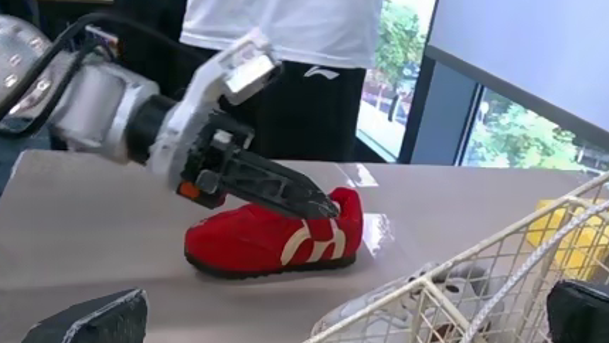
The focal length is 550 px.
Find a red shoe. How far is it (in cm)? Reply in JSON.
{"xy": [269, 230], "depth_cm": 43.9}
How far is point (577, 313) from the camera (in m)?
0.092
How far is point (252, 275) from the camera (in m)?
0.461
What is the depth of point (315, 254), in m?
0.455
